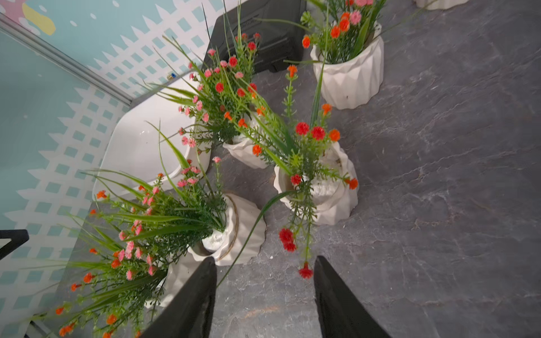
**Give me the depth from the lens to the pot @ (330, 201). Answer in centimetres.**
19.3 centimetres

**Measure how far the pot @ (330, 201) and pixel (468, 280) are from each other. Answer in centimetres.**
14.0 centimetres

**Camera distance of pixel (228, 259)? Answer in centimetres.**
23.9 centimetres

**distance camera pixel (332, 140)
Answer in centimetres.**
14.1 centimetres

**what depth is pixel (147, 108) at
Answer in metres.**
0.559 metres

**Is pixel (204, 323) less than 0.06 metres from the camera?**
No

